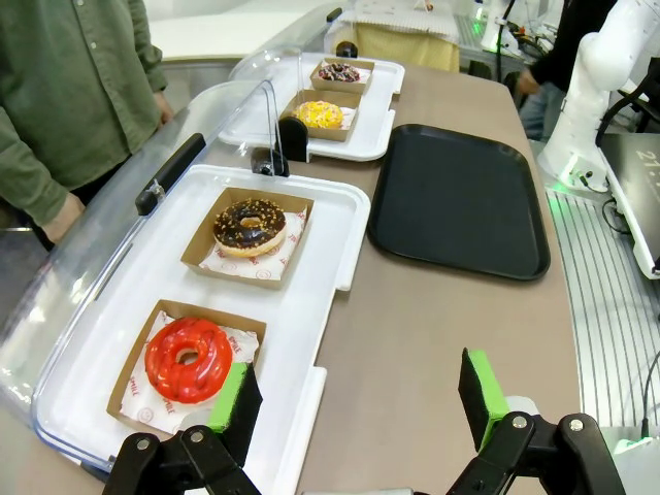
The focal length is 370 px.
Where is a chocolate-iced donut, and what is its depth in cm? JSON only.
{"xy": [251, 227], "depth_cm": 46.1}
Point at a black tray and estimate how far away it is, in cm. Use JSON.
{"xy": [457, 200], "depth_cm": 55.2}
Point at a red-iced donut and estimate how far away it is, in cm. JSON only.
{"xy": [193, 382], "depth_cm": 31.7}
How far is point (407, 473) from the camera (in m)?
0.299
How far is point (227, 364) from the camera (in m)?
0.336
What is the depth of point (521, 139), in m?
0.694
